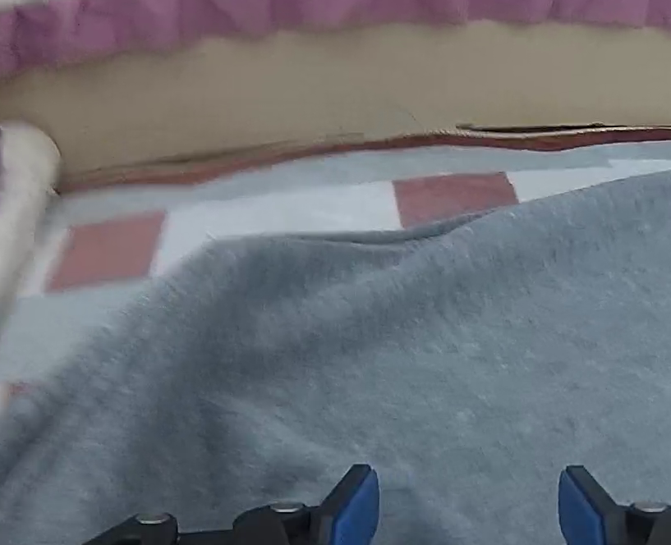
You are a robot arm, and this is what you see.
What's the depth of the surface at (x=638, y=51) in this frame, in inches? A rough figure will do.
around 14 in
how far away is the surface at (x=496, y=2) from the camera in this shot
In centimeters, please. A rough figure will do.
around 35 cm
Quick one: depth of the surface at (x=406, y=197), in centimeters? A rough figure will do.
around 36 cm
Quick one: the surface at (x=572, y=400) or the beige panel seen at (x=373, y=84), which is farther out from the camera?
the beige panel seen at (x=373, y=84)
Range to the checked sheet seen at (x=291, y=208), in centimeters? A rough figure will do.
around 37 cm
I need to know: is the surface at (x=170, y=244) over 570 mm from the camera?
no
